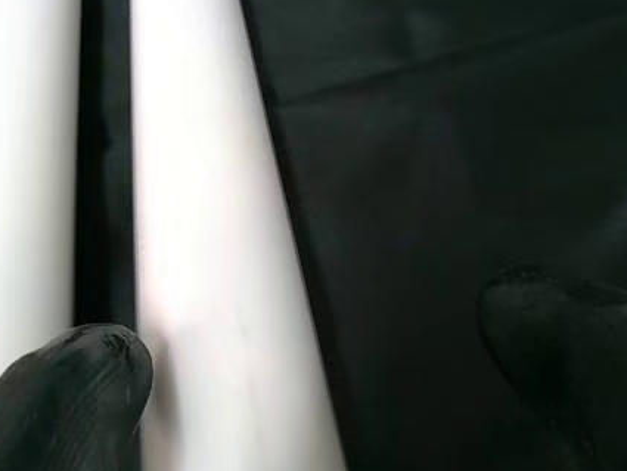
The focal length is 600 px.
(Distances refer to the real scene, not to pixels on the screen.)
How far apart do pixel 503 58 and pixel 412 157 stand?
0.05m

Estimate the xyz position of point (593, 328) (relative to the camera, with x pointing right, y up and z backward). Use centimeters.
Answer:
(3.4, -1.1, -7.4)

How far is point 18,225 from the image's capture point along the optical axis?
0.12 metres

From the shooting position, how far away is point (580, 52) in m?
0.20

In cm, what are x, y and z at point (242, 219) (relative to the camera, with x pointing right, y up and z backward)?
(-1.5, 0.3, -12.7)

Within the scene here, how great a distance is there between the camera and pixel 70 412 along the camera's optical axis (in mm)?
67

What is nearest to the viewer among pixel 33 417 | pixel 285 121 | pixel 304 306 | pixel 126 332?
pixel 33 417

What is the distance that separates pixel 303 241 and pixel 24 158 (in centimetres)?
6.8

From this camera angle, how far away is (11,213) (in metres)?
0.12

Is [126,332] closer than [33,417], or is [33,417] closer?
[33,417]

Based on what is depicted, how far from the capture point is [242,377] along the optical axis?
10.4 cm

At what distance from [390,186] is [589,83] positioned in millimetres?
74

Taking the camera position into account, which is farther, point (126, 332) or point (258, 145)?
point (258, 145)

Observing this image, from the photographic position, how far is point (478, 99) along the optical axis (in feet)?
0.60

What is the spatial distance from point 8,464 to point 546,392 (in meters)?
0.07

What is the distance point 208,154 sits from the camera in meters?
0.14

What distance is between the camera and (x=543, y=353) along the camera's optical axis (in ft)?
0.26

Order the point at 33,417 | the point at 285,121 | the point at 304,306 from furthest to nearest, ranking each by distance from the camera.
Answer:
the point at 285,121 → the point at 304,306 → the point at 33,417

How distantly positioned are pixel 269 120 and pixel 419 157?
45 mm

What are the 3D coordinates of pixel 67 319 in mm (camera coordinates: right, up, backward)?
(-50, -17, -117)

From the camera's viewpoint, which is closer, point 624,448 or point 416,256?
point 624,448

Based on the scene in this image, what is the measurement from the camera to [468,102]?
18.2cm

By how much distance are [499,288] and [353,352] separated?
0.04 meters
